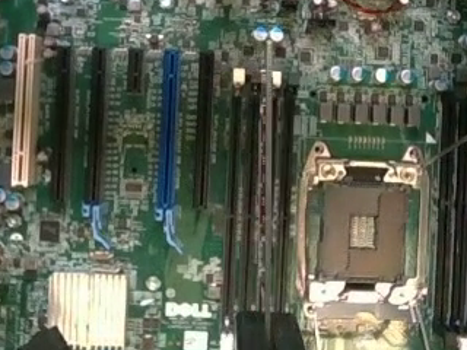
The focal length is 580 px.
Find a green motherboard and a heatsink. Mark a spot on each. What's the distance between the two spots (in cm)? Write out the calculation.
Green motherboard: pixel (132, 204), depth ~ 33.7 cm
Heatsink: pixel (86, 306), depth ~ 32.8 cm
Gap in the image plane ~ 6.2 cm
Depth gap = 33.7 - 32.8 = 0.9 cm
Total distance = sqrt(gap in the image plane**2 + depth gap**2) = sqrt(6.2**2 + 0.9**2) = 6.3 cm
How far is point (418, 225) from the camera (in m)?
0.340
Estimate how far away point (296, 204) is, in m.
0.339
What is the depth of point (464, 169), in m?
0.338
